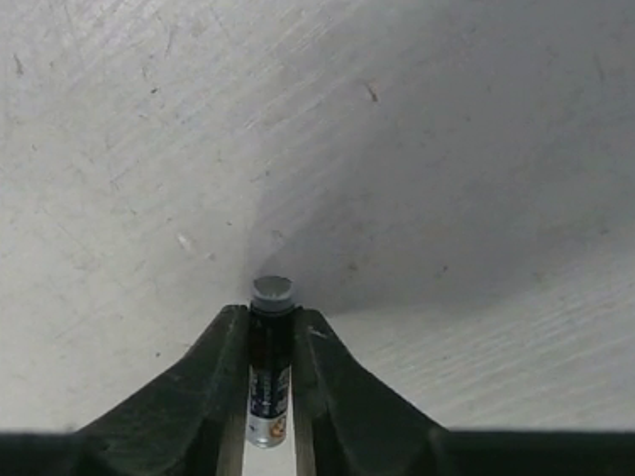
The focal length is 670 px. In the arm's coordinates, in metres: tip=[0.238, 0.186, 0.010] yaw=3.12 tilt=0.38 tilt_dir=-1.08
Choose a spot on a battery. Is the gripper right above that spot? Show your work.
Battery: at (273, 305)
Going straight down, the gripper lands at: (269, 318)
Error right in the image: about 0.001 m
Error up in the image: about 0.004 m
Image right, in the arm's axes = (cos(yaw), sin(yaw)) = (cos(3.12), sin(3.12)) = (-1.000, 0.022)
Image up, in the arm's axes = (-sin(yaw), cos(yaw)) = (-0.022, -1.000)
Move = error right * image right + error up * image up = 0.001 * (-1.000, 0.022) + 0.004 * (-0.022, -1.000) = (-0.001, -0.004) m
New position = tip + move = (0.238, 0.186) + (-0.001, -0.004) = (0.237, 0.182) m
Length of the move = sqrt((-0.001)^2 + (-0.004)^2) = 0.004 m
Lined up (within 0.02 m)? 0.004 < 0.02, so yes
